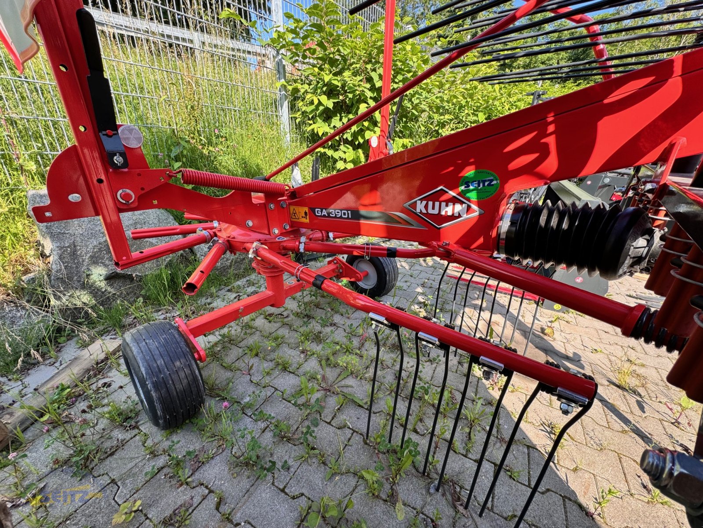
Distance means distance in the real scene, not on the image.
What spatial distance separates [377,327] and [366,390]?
896mm

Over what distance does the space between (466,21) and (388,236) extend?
1174 cm

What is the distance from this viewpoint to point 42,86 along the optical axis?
2900mm

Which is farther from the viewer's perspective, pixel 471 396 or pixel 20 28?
pixel 471 396

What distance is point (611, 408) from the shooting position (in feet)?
6.65

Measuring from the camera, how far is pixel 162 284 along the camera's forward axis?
10.2 ft

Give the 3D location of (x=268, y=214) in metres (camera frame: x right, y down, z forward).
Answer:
(-0.58, -0.34, 2.10)

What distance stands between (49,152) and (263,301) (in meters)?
2.78

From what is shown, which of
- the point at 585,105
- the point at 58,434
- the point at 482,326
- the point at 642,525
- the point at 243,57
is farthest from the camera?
the point at 243,57

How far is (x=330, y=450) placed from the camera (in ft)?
5.51

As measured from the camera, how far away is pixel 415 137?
22.9 ft

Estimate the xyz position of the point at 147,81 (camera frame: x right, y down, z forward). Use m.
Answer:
(-2.43, -2.17, 3.59)

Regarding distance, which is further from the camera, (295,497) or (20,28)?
(295,497)

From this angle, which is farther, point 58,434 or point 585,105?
point 58,434

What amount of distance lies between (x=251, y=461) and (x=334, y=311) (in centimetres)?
158

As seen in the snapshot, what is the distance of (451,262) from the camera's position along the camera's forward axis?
156 cm

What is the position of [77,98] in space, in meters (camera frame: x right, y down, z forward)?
(-1.15, -0.69, 1.26)

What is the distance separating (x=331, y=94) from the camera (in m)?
5.11

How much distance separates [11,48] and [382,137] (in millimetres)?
2585

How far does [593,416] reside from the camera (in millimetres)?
1968

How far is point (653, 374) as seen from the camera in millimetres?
2340

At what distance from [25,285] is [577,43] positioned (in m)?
4.33

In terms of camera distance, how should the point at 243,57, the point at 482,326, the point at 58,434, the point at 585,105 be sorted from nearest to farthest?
the point at 585,105 < the point at 58,434 < the point at 482,326 < the point at 243,57
